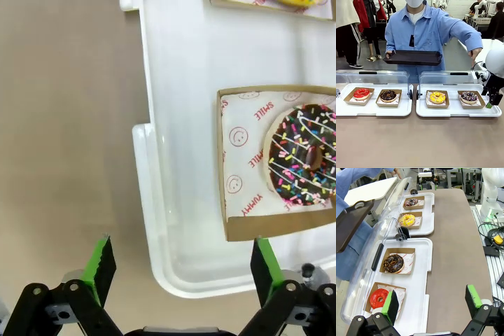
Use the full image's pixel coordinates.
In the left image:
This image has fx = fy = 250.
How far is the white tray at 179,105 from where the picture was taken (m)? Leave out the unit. 0.218
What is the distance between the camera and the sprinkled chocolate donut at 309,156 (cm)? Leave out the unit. 20.1
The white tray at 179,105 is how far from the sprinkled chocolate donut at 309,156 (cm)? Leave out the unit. 12.5
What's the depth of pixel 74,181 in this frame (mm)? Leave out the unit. 238
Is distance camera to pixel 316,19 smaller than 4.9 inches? No
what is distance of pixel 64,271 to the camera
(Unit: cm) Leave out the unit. 26.4
